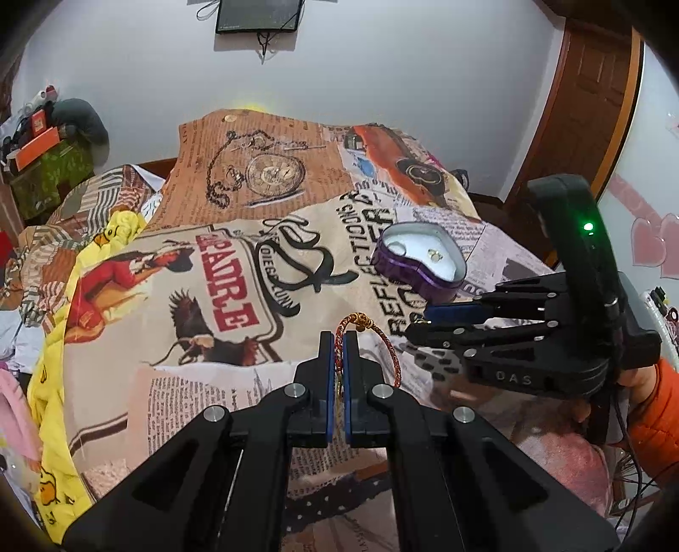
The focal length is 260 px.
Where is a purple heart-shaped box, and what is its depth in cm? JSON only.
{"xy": [432, 267], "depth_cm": 26.3}
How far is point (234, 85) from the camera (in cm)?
100.0
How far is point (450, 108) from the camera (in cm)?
133.5
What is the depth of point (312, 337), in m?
0.213
